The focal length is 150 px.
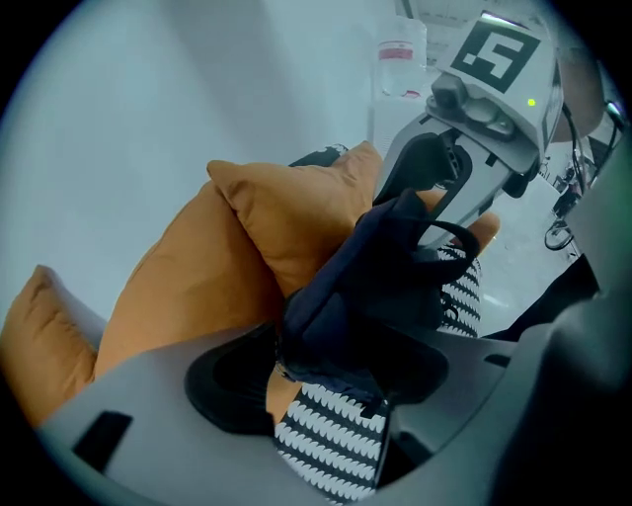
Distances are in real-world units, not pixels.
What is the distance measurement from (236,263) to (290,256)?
0.180 feet

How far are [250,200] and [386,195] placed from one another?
13.0 cm

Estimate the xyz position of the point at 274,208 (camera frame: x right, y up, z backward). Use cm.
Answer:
(-4.0, 4.0, -13.1)

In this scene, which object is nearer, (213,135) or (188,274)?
(188,274)

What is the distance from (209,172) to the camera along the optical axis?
110mm

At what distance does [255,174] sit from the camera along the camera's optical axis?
121mm

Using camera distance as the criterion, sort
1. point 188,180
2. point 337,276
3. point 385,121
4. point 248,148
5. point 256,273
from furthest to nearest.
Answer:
point 385,121 > point 248,148 > point 188,180 > point 256,273 > point 337,276

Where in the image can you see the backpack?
[374,287]

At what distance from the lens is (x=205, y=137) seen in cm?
17.2

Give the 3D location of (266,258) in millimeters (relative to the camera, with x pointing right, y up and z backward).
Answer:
(-55, -7, -154)

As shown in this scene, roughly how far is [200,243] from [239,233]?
3.8 centimetres

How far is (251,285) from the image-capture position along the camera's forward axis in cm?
14.6

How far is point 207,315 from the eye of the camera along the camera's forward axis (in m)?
0.110

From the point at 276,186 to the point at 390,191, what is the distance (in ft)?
0.361

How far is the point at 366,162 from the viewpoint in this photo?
337 millimetres

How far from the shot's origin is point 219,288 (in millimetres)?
122

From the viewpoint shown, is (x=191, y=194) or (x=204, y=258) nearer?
(x=204, y=258)

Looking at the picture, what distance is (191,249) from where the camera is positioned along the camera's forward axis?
0.367ft
